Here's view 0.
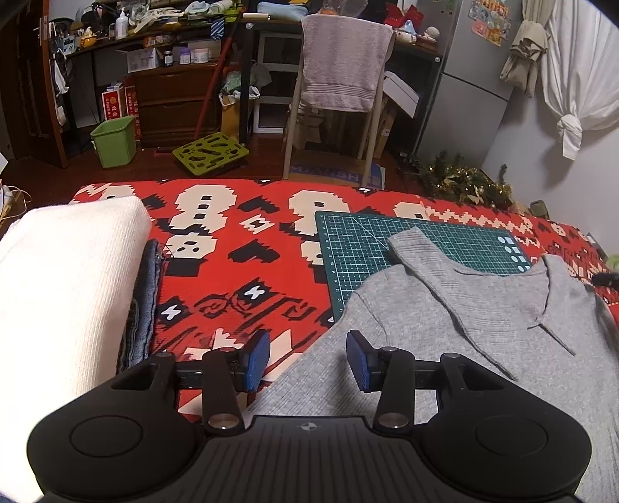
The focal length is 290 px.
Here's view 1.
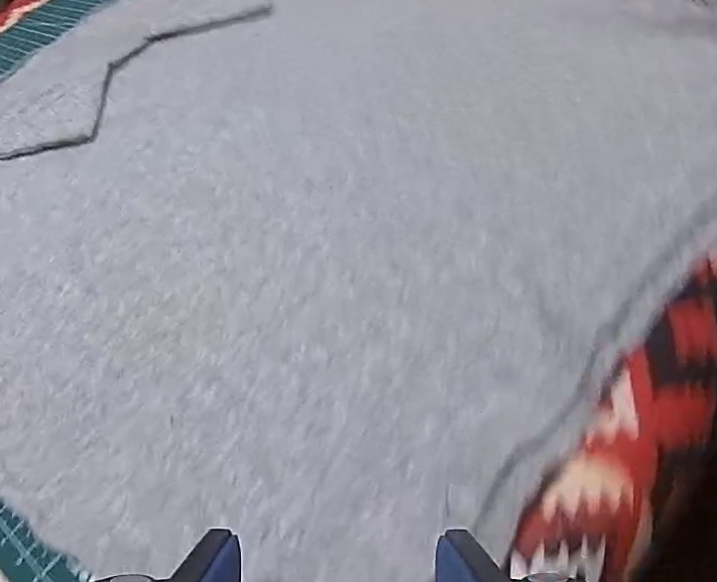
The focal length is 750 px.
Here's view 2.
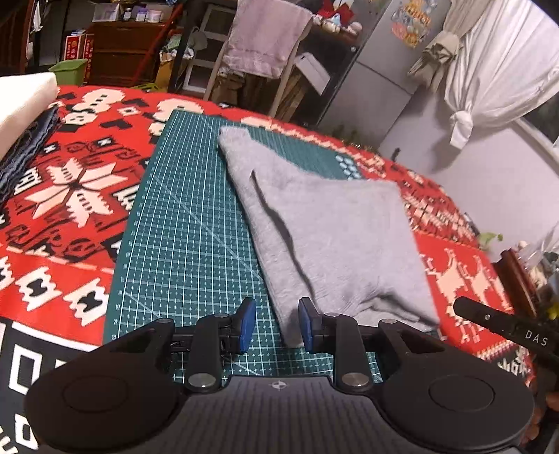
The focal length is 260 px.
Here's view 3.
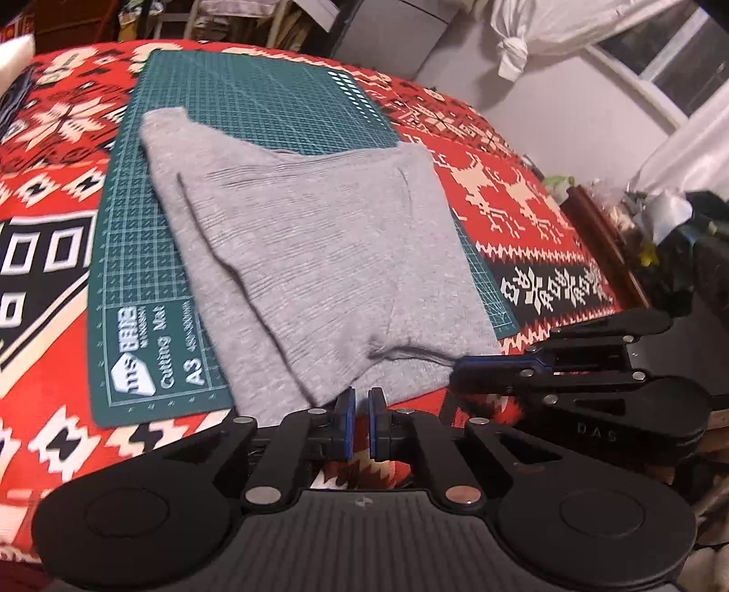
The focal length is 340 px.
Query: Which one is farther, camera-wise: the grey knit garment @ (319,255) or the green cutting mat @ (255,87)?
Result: the green cutting mat
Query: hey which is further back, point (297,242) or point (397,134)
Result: point (397,134)
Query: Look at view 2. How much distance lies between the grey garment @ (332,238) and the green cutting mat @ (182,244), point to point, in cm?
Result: 12.7 centimeters
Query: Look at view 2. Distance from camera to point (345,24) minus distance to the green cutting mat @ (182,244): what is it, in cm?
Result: 93.1 centimeters
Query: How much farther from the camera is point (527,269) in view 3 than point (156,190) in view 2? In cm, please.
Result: 12.7 centimeters
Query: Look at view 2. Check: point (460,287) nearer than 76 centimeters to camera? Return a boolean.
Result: true
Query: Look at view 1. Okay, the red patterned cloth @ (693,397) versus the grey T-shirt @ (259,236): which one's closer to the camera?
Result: the red patterned cloth
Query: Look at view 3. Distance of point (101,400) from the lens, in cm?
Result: 11.4 centimeters
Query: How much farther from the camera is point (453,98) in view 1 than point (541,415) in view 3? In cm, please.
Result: 17.1 centimeters
